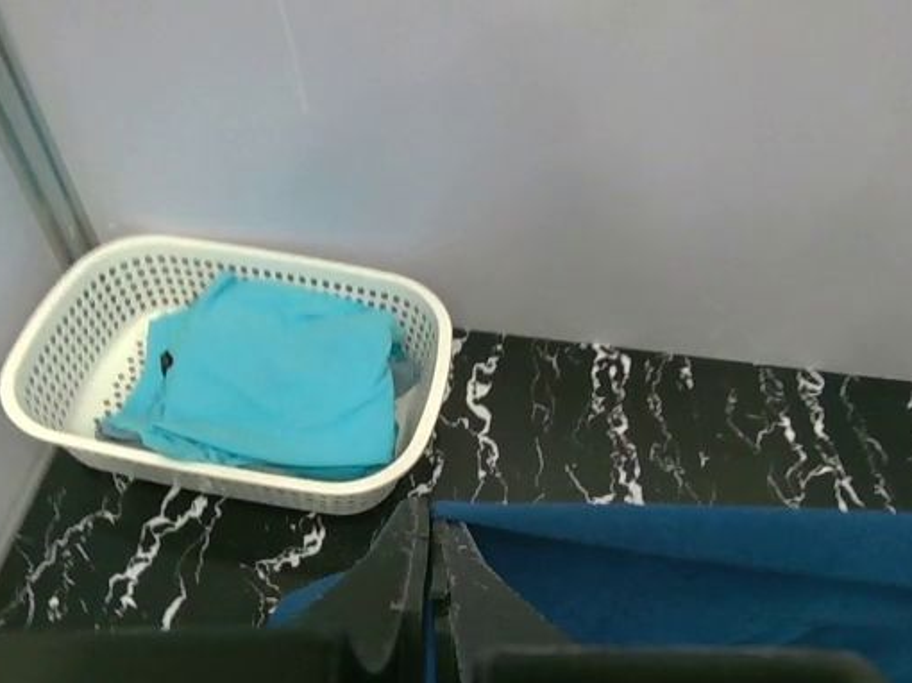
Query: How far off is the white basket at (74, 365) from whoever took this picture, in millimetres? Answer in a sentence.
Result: In camera coordinates, the white basket at (74, 365) has a depth of 626 millimetres.
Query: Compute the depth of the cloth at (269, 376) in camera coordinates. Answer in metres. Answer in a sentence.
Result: The cloth at (269, 376) appears at a camera distance of 0.606 metres.
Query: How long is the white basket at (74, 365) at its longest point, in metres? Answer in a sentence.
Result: From one end to the other, the white basket at (74, 365) is roughly 0.353 metres.
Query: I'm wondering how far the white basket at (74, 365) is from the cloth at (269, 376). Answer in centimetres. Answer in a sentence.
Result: The actual distance between the cloth at (269, 376) and the white basket at (74, 365) is close to 18.4 centimetres.
